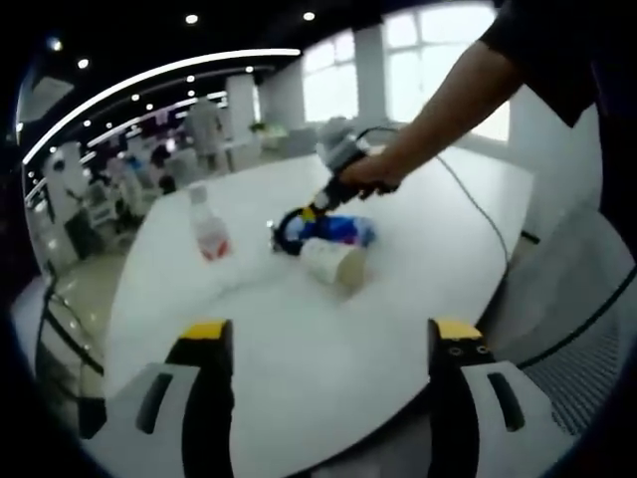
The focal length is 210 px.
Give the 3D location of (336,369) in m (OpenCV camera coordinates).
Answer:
(0.011, 0.153, 0.204)

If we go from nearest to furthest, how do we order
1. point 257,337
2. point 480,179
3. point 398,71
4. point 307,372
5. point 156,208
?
point 307,372, point 257,337, point 156,208, point 480,179, point 398,71

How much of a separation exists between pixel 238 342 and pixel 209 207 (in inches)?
7.55

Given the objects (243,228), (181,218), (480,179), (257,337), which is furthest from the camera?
(480,179)

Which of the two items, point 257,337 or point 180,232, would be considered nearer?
point 257,337

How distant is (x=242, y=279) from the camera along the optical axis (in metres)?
0.34

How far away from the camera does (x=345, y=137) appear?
0.31 meters

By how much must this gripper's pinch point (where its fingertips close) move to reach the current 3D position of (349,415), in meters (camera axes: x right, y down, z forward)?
(0.026, 0.132, 0.030)

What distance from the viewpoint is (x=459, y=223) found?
18.16 inches

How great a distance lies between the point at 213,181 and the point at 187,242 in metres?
0.60

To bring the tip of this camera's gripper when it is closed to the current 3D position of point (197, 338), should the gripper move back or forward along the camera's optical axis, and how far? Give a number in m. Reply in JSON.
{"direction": "back", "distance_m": 0.039}

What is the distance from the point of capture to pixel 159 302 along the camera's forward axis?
0.928 ft

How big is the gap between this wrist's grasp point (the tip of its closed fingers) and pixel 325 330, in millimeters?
149

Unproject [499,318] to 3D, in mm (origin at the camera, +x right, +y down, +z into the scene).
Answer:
(262, 127, 223)

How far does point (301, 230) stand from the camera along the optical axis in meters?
0.42

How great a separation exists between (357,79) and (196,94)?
4425mm

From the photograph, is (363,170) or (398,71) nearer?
(363,170)

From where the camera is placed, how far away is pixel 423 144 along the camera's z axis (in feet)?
0.82

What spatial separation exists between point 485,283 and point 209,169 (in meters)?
2.93

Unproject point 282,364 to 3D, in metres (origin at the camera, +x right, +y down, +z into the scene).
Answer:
(-0.052, 0.153, 0.211)

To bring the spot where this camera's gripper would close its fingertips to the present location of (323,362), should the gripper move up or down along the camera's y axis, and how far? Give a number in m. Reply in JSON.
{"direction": "down", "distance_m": 0.098}

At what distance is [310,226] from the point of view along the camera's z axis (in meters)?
0.41

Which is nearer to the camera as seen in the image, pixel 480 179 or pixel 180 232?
pixel 180 232

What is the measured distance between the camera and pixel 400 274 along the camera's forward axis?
334 mm

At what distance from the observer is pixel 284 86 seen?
14.861ft

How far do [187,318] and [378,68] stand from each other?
354.2 cm

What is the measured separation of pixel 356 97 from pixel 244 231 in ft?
11.29
